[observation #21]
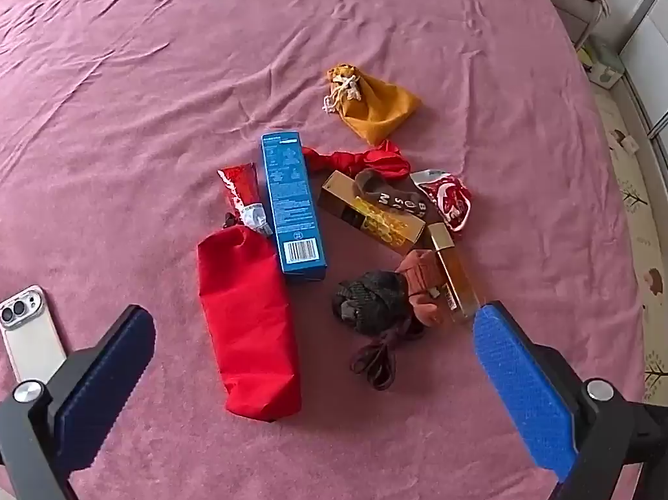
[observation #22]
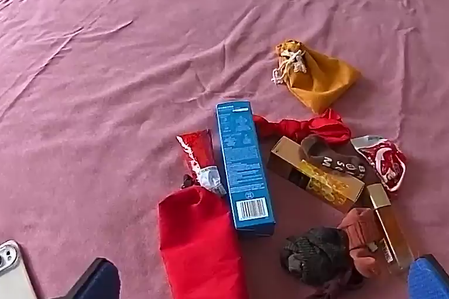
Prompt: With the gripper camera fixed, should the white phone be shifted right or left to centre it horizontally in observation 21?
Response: right

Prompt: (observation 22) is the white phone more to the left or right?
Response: left

